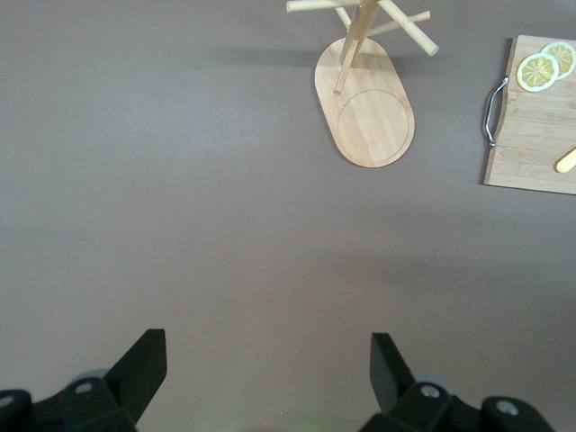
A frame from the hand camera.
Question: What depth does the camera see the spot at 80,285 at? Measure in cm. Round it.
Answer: Approximately 66 cm.

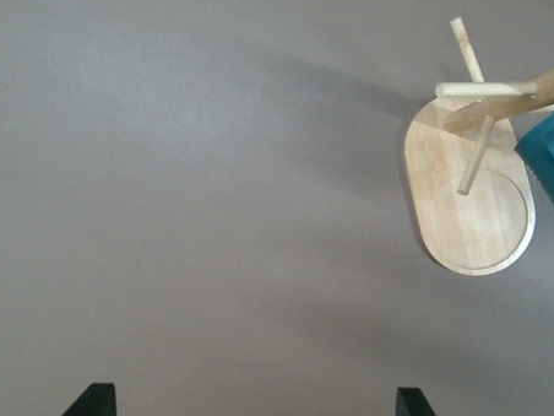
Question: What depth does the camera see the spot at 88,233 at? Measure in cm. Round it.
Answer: Approximately 60 cm.

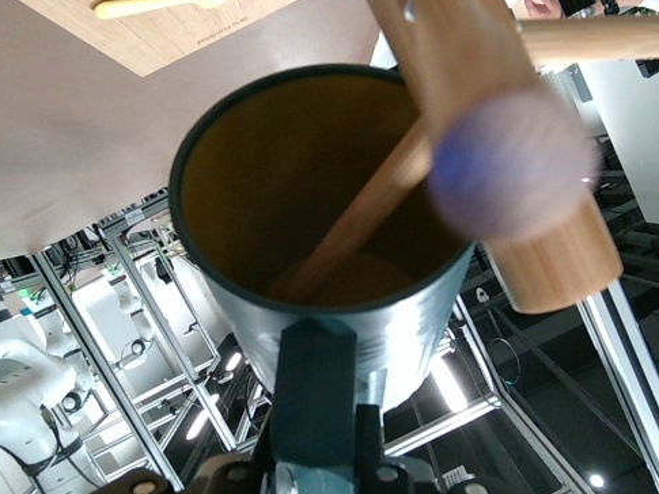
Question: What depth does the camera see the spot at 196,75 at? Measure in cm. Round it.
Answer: Approximately 81 cm.

